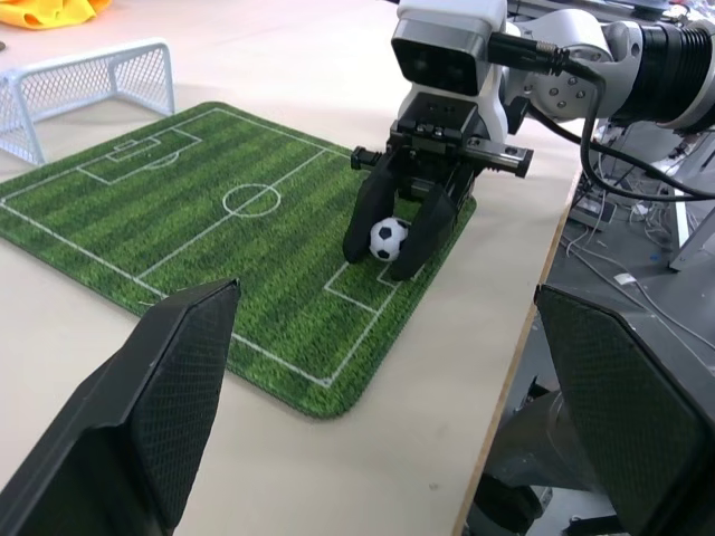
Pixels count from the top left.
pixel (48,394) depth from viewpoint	15.9 cm
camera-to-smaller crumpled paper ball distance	Not visible
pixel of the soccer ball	(388,238)
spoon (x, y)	Not found
